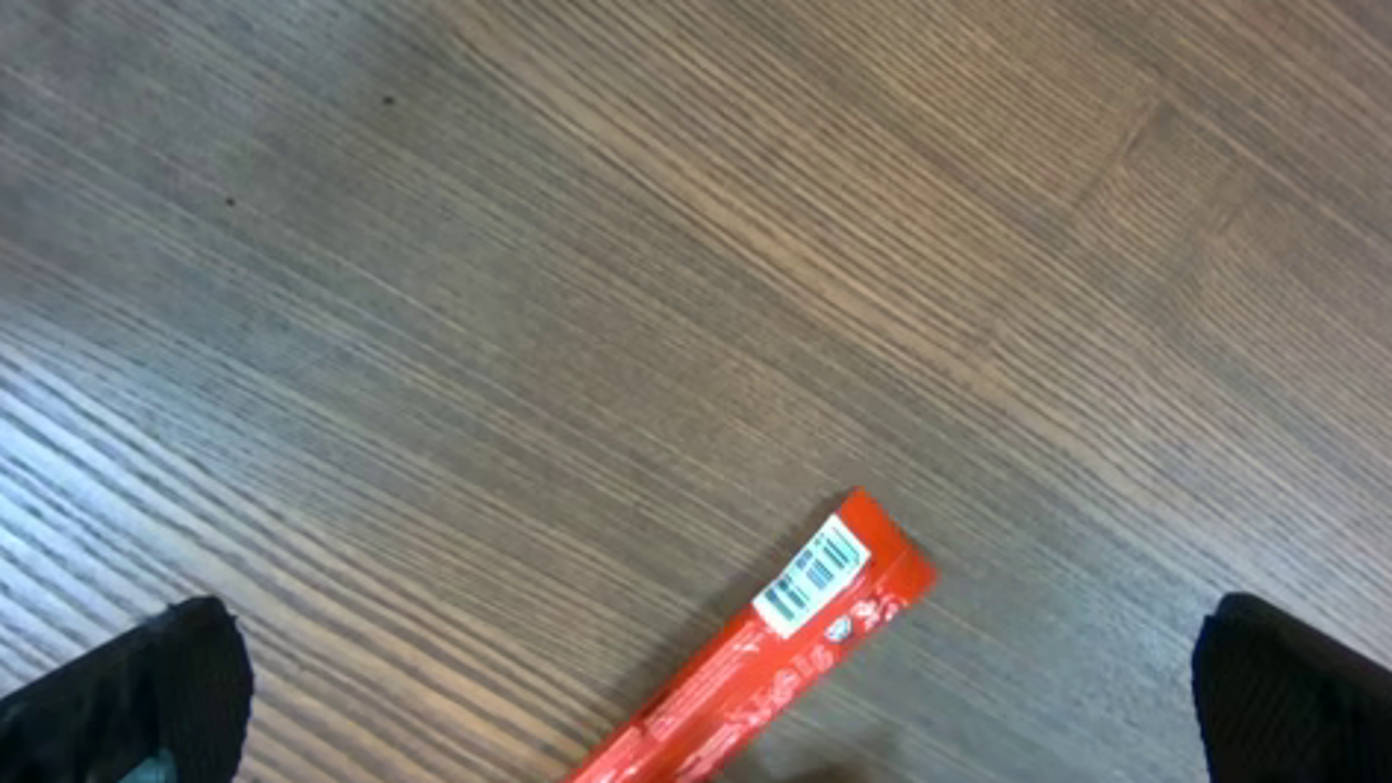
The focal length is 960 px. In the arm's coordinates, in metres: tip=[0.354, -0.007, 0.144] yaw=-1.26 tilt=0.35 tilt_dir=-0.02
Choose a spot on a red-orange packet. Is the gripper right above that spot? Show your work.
Red-orange packet: pixel (857, 575)
Going straight down, the gripper lands at: (658, 365)
Error right in the picture ≈ 0.053 m
Error up in the picture ≈ -0.058 m
Picture right, in the arm's axes = (cos(yaw), sin(yaw)) = (cos(-1.26), sin(-1.26)) = (0.306, -0.952)
Picture up, in the arm's axes = (-sin(yaw), cos(yaw)) = (0.952, 0.306)
Move = error right × picture right + error up × picture up = 0.053 × (0.306, -0.952) + (-0.058) × (0.952, 0.306) = (-0.039, -0.068) m
New position = tip + move = (0.354, -0.007) + (-0.039, -0.068) = (0.315, -0.075) m
Distance to move = √((-0.039)² + (-0.068)²) = 0.078 m
Lined up (within 0.02 m)? 0.078 ≥ 0.02, so no
